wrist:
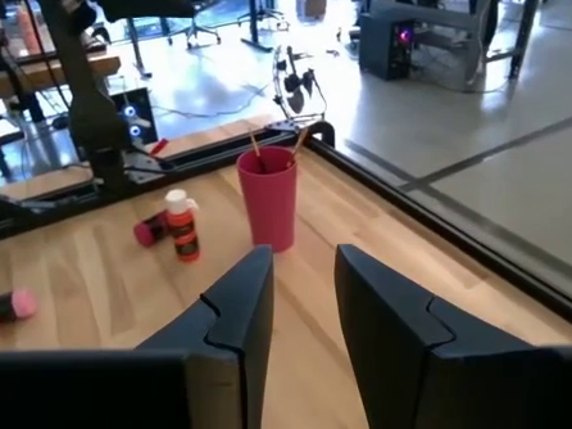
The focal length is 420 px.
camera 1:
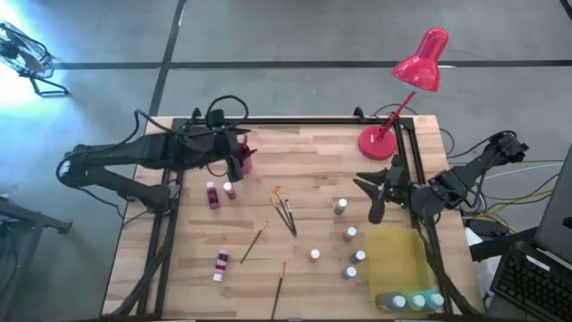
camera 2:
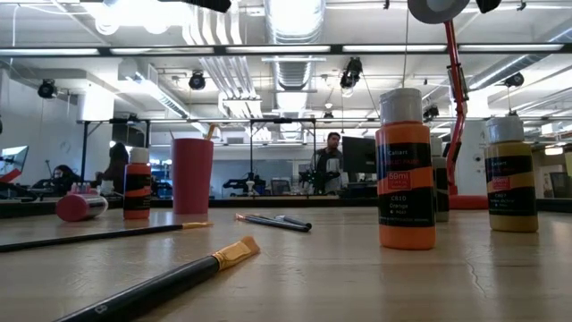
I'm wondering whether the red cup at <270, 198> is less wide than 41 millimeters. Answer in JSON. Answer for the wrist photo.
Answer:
{"answer": false}
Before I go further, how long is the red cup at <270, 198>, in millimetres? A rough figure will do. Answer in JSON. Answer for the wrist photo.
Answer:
{"answer_mm": 145}
